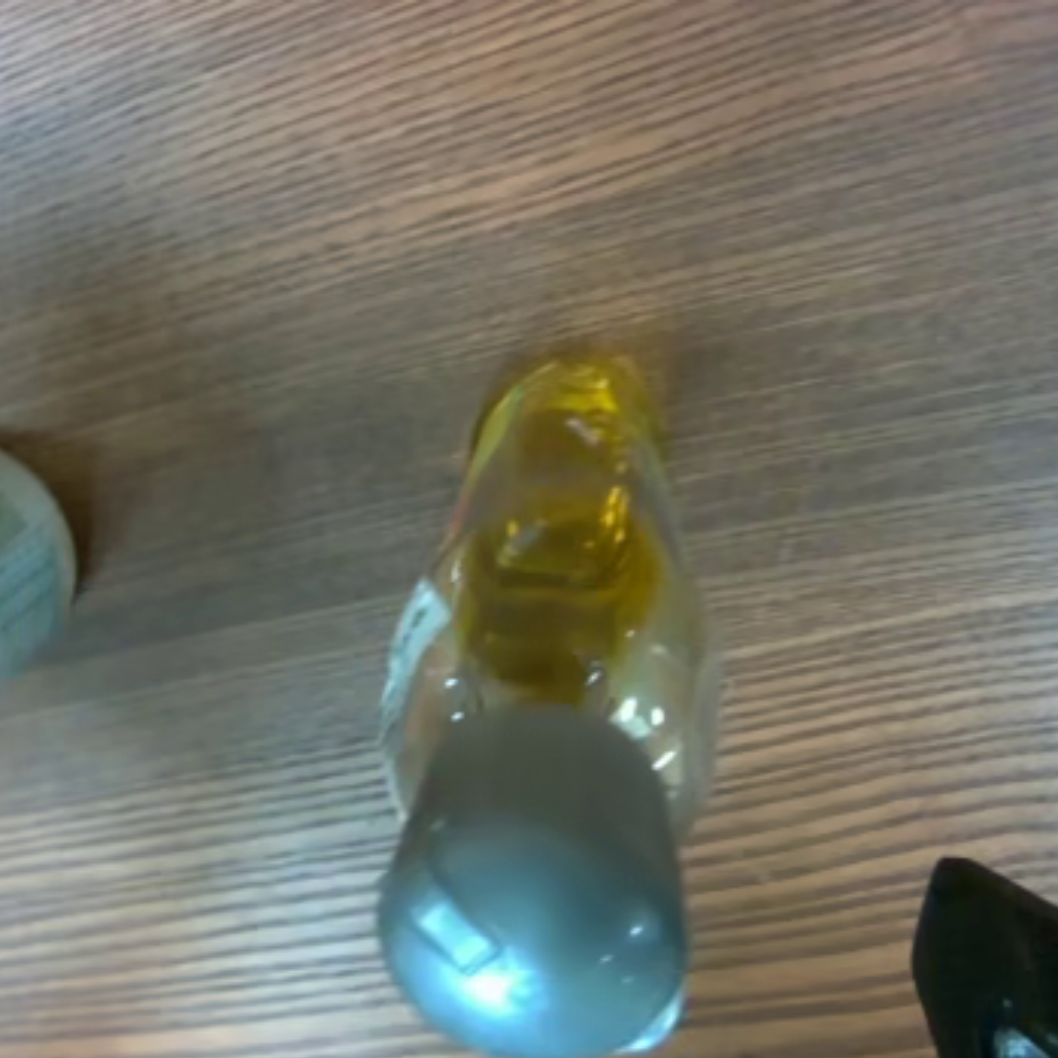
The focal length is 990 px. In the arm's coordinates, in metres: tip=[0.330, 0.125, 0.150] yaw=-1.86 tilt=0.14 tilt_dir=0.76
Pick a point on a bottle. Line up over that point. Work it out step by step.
Bottle: pixel (556, 680)
Going straight down, the gripper lands at: (439, 905)
Error right in the picture ≈ 0.009 m
Error up in the picture ≈ 0.011 m
Picture right, in the arm's axes = (cos(yaw), sin(yaw)) = (cos(-1.86), sin(-1.86)) = (-0.285, -0.958)
Picture up, in the arm's axes = (-sin(yaw), cos(yaw)) = (0.958, -0.285)
Move = error right × picture right + error up × picture up = 0.009 × (-0.285, -0.958) + 0.011 × (0.958, -0.285) = (0.008, -0.012) m
Goal = tip + move = (0.330, 0.125) + (0.008, -0.012) = (0.338, 0.113) m
Length of the move = √(0.008² + (-0.012)²) = 0.014 m
Lined up before the move (within 0.02 m)? 0.014 < 0.02, so yes
